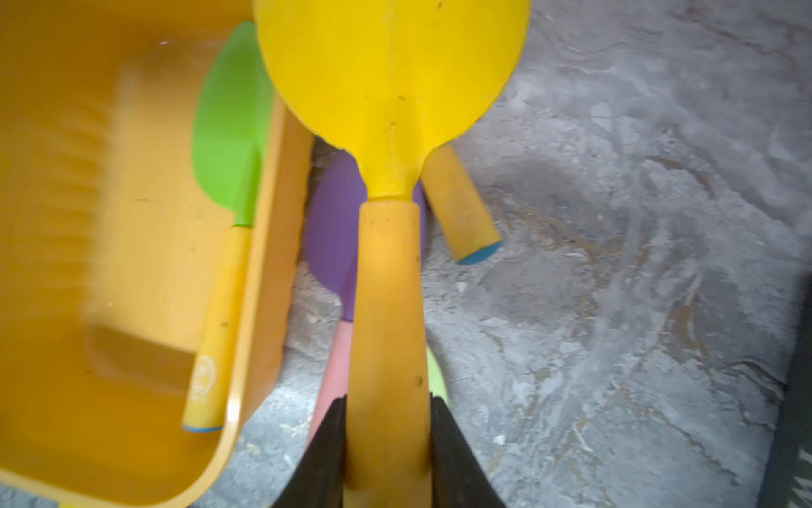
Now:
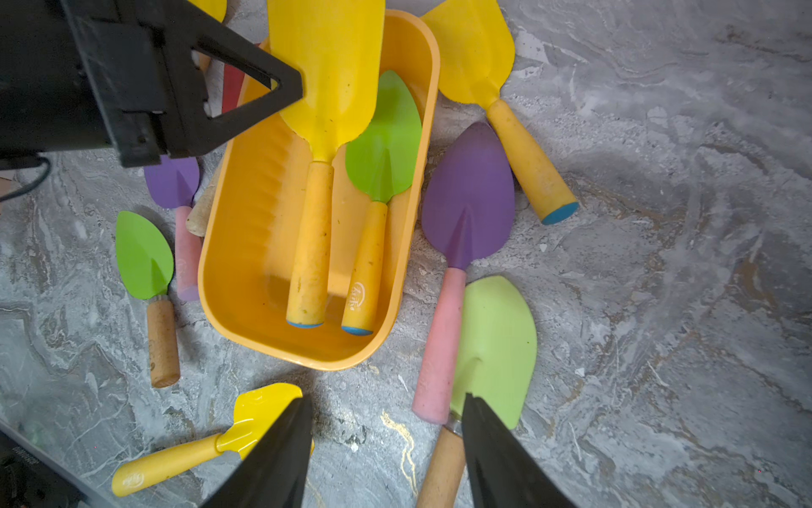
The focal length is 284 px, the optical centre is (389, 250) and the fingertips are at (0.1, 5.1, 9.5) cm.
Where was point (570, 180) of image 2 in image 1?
[496, 197]
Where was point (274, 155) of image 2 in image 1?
[78, 149]
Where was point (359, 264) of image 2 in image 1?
[208, 327]
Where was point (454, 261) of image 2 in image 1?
[347, 311]
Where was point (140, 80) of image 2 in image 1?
out of view
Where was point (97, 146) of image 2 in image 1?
out of view
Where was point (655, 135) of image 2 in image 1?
[597, 141]
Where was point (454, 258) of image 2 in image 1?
[348, 306]
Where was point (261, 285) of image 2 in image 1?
[82, 344]
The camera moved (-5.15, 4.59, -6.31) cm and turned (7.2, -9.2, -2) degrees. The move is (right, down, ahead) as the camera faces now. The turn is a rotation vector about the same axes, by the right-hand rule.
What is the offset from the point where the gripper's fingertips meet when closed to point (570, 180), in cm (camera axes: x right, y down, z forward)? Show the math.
Match in image 1: (496, 197)
Lens distortion: small
Without the rotation = (496, 197) rotated by (-7.2, 9.2, 2) degrees = (551, 235)
Shift in y = 235 - 180 = 55 px
Pixels from centre = 235 - 250 = -15 px
Depth = (focal length × move down - pixels from centre × move ahead) / shift = (284 × 4.59 - (-15) × (-6.31)) / 55 = (1303.56 - 94.65) / 55 = 1208.91 / 55 = 22.0 cm
Right of the camera ≈ 14.1 cm
Down from the camera ≈ -5.1 cm
Offset = (right, down, depth) - fingertips = (14.1, -5.1, 22.0) - (0.1, 5.1, 9.5) = (14.0, -10.2, 12.5) cm
Between the fingers? no
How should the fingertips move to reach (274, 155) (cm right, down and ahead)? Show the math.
Match in image 1: (78, 149)
Lens distortion: small
Without the rotation = (78, 149) rotated by (-7.2, 9.2, 2) degrees = (174, 190)
Shift in x = 174 - 274 = -100 px
Pixels from centre = 174 - 389 = -215 px
Depth = (focal length × move right - pixels from centre × move ahead) / shift = (284 × (-5.15) - (-215) × (-6.31)) / (-100) = (-1462.6 - 1356.65) / (-100) = -2819.25 / (-100) = 28.2 cm
Right of the camera ≈ -11.5 cm
Down from the camera ≈ -8.8 cm
Offset = (right, down, depth) - fingertips = (-11.5, -8.8, 28.2) - (0.1, 5.1, 9.5) = (-11.6, -13.9, 18.7) cm
Between the fingers? no
